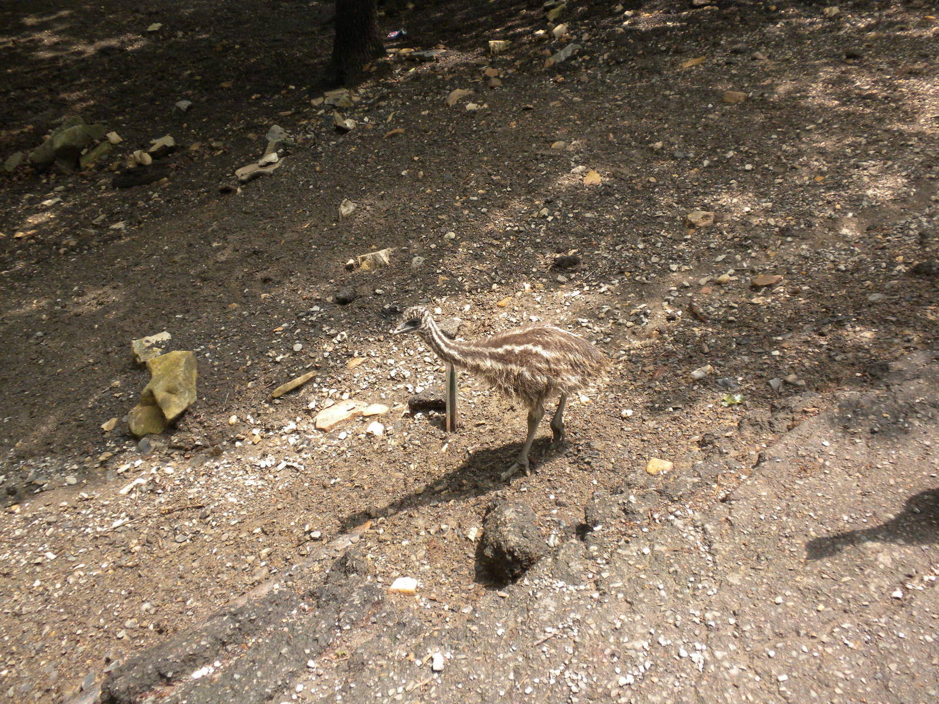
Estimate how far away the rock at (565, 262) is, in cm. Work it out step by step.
Edges: (552, 263), (581, 261)
Real size ~ 9.6 cm
Size in the image = sqrt((581 - 552)**2 + (263 - 261)**2) = 29 px
Focal length ~ 1000 px
Depth = focal length * real size / size in the image = 1000 * 9.6 / 29 = 331.0 cm
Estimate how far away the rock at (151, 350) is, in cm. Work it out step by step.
Edges: (131, 348), (171, 337)
Real size ~ 12.0 cm
Size in the image = sqrt((171 - 131)**2 + (348 - 337)**2) = 41 px
Depth = focal length * real size / size in the image = 1000 * 12.0 / 41 = 292.7 cm
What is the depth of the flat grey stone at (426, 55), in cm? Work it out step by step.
Edges: (406, 57), (444, 53)
Real size ~ 21.2 cm
Size in the image = sqrt((444 - 406)**2 + (57 - 53)**2) = 38 px
Depth = focal length * real size / size in the image = 1000 * 21.2 / 38 = 557.9 cm
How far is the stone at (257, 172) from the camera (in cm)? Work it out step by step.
Edges: (236, 176), (281, 162)
Real size ~ 19.0 cm
Size in the image = sqrt((281 - 236)**2 + (176 - 162)**2) = 47 px
Depth = focal length * real size / size in the image = 1000 * 19.0 / 47 = 404.3 cm
